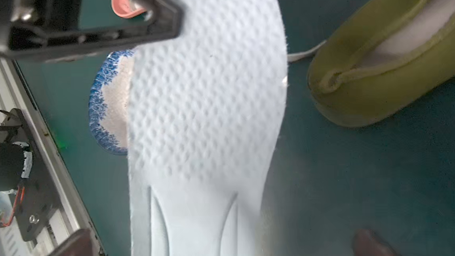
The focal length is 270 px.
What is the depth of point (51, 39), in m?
0.124
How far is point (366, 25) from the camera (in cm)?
20.9
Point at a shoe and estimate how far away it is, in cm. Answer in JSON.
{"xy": [427, 25], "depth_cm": 18.7}
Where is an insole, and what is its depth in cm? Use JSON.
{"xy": [208, 108], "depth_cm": 13.7}
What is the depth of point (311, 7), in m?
0.277
